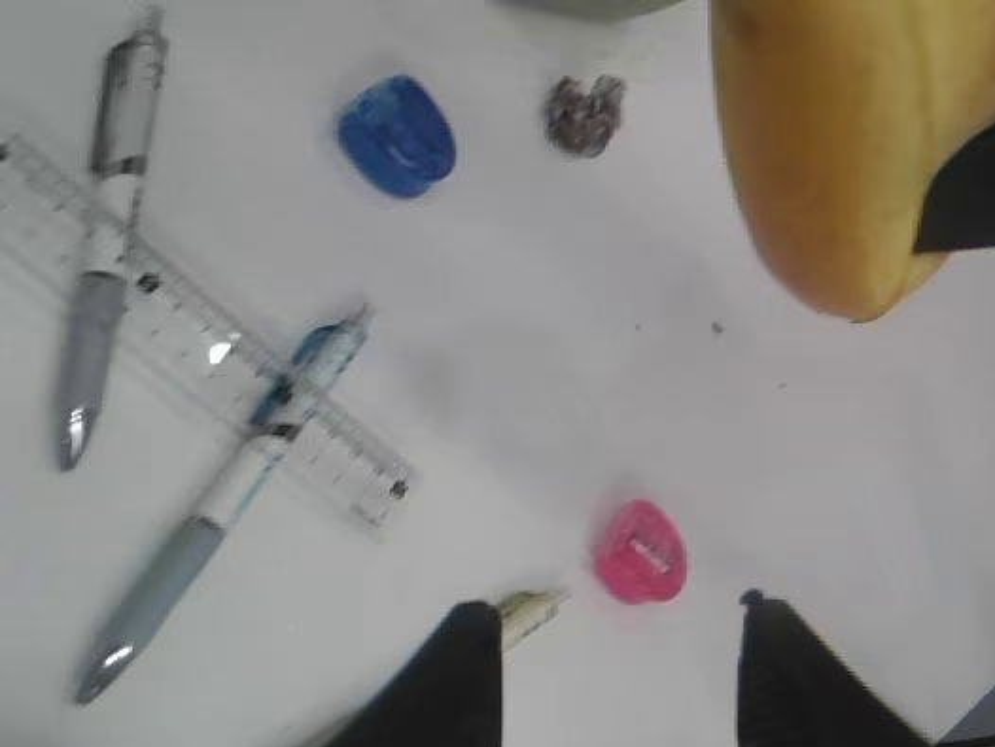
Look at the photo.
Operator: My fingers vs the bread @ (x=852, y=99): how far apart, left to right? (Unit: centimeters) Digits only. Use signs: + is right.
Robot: +4.1
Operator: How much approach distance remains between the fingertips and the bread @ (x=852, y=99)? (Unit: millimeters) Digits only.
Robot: 76
